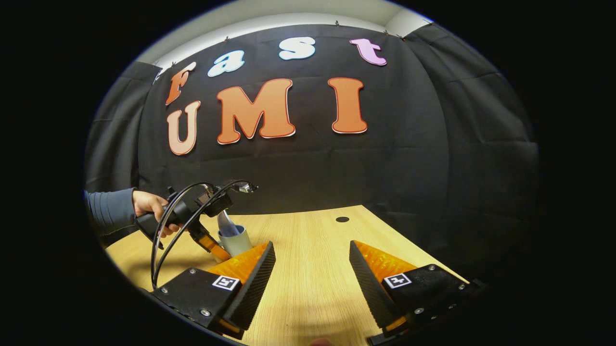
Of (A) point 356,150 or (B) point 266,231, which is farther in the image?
(A) point 356,150

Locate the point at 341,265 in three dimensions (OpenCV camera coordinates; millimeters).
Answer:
(67, 212, 272)

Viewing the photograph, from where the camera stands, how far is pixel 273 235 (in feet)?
1.433

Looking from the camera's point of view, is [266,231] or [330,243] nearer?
[330,243]

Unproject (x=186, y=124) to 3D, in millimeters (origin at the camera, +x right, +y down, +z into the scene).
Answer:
(-601, -292, 529)

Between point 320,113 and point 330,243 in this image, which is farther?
point 320,113

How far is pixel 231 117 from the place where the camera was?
0.526 metres

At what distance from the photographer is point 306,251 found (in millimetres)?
341

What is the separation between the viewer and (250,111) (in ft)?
1.713

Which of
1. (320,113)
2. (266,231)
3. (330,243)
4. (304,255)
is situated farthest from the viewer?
(320,113)

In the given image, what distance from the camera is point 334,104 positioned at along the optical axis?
524 millimetres

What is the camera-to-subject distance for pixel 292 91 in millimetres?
509

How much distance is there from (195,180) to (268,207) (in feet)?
1.298

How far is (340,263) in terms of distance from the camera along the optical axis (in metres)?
0.278

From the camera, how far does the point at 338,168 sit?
589 mm

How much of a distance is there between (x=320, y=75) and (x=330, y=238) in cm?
67.4

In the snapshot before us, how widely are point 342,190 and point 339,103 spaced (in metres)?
0.393

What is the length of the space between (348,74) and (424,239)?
939 mm

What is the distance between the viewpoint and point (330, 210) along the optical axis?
0.625 m

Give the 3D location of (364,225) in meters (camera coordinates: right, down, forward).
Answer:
(0.174, 0.175, 0.450)

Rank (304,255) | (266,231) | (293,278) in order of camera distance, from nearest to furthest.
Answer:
(293,278)
(304,255)
(266,231)

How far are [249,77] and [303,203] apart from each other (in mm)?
676

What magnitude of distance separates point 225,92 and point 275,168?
0.457 m
